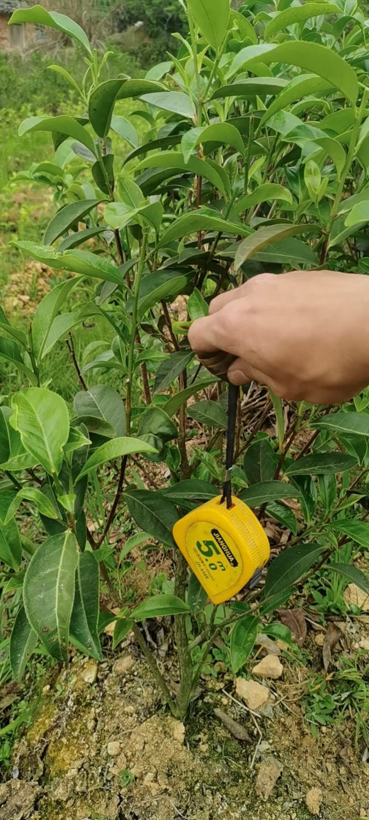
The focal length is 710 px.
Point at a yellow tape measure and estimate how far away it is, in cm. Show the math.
Location: (222, 546)
Edge pixels: (208, 501), (236, 593)
Size in the image = sqrt((236 - 208)^2 + (593 - 501)^2) = 96 px
Physical size ≈ 6.3 cm
Depth = focal length * physical size / size in the image = 710 * 6.3 / 96 = 46.6 cm
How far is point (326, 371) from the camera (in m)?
0.353
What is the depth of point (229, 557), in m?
0.462
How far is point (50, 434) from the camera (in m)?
0.365
